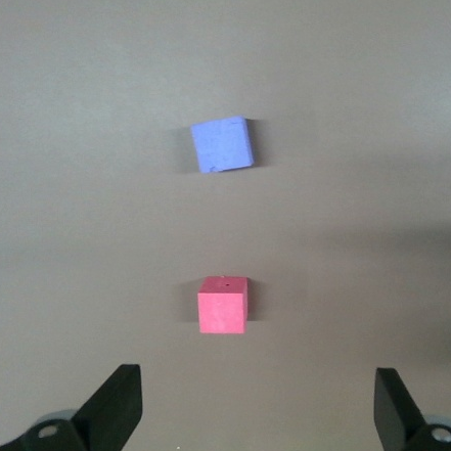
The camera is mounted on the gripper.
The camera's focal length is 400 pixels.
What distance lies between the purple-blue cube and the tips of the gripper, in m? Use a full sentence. From the fingertips, the distance to the purple-blue cube comes to 0.363 metres.
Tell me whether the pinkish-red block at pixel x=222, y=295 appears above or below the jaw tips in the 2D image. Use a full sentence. The pinkish-red block at pixel x=222, y=295 appears above the jaw tips in the 2D image.
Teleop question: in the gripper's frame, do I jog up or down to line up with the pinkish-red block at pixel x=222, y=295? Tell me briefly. Move down.
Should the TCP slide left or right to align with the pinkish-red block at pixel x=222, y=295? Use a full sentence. In this image, the pinkish-red block at pixel x=222, y=295 sits on the gripper's left.
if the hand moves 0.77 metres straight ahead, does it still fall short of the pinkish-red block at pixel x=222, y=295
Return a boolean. False
